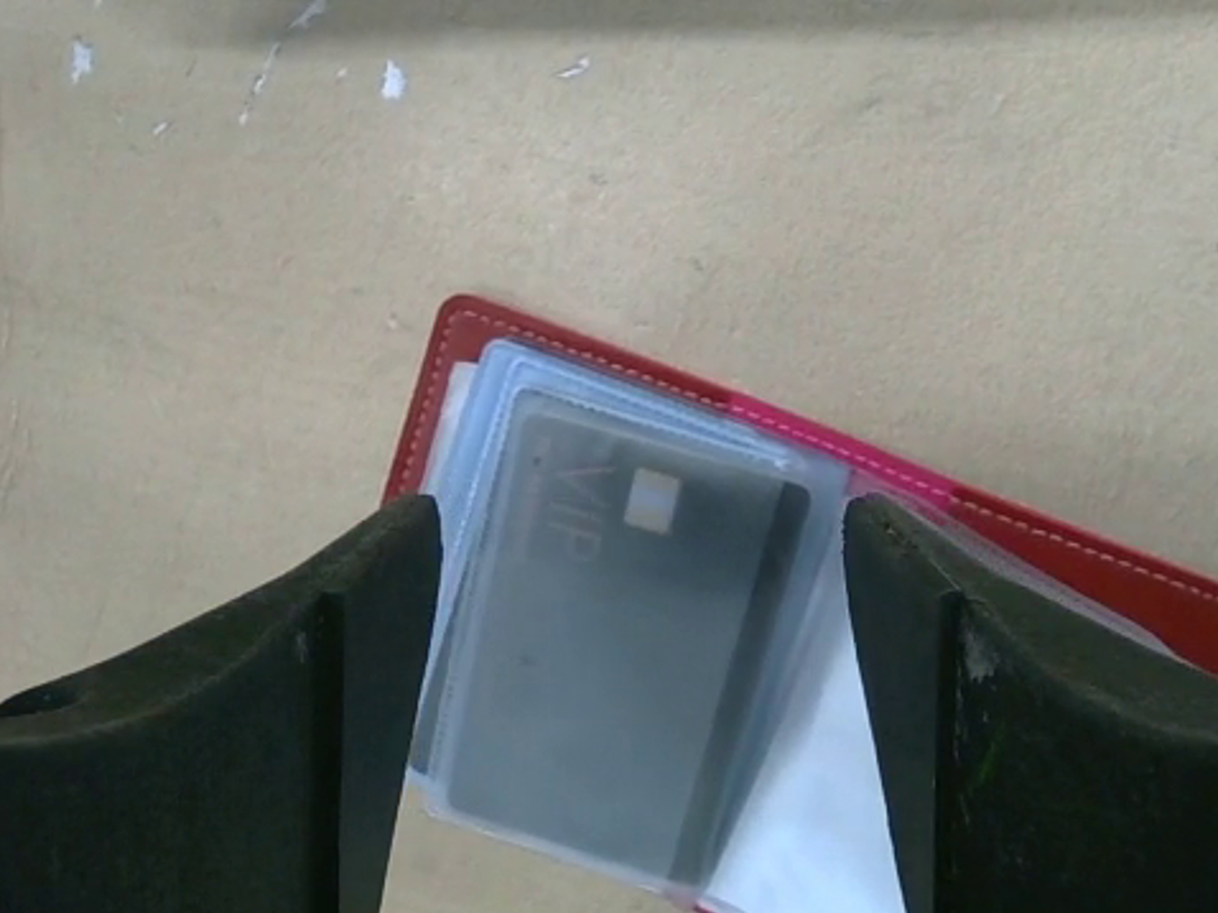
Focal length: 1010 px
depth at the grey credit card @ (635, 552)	19 cm
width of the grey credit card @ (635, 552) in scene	6 cm
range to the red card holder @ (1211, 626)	18 cm
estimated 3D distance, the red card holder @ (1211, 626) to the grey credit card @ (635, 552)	10 cm
